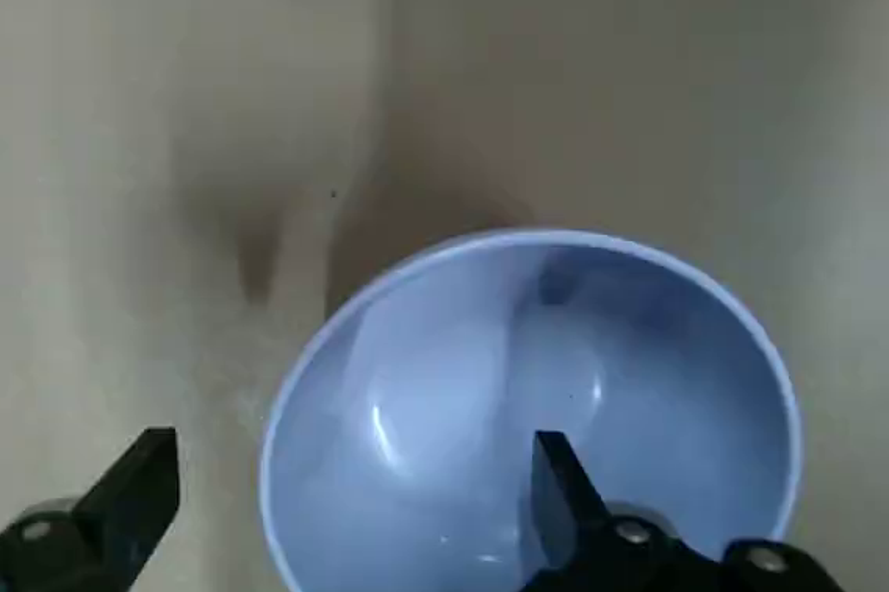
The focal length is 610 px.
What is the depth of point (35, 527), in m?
0.10
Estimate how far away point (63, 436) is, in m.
0.20
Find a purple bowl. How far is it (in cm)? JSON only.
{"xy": [421, 359], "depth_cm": 18.9}
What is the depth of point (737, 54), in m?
0.18
